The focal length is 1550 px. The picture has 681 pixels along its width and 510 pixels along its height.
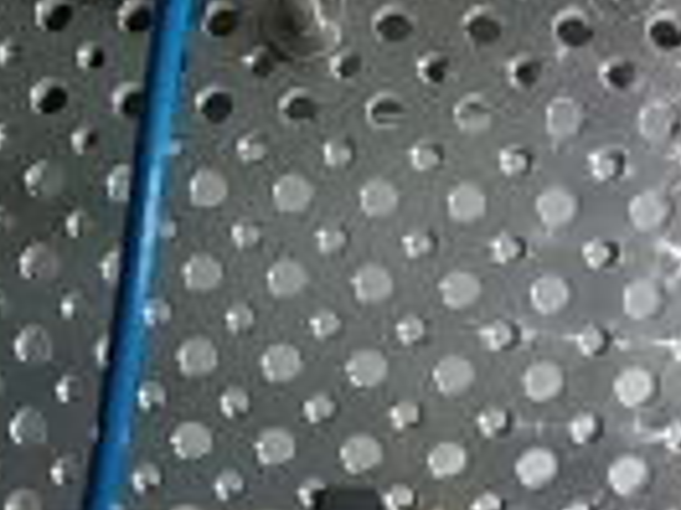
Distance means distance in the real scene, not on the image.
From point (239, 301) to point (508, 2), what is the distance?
0.091 meters

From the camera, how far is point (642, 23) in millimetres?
367

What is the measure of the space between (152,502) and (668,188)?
0.138m

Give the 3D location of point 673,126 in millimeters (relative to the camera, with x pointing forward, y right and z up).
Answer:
(366, 73, 28)

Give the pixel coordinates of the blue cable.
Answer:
(152,167)

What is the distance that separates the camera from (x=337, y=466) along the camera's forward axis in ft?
1.200

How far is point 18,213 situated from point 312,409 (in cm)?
8.5

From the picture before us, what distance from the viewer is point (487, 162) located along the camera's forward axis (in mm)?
367

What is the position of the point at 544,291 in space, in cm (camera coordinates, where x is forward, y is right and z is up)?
(36.7, 4.6, -0.9)

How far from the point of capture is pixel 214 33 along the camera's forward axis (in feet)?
1.225

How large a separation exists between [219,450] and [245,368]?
0.068 feet

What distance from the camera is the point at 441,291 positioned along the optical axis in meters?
0.366

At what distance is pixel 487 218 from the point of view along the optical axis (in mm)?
366

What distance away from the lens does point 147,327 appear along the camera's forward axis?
0.367 m

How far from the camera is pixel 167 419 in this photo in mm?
366
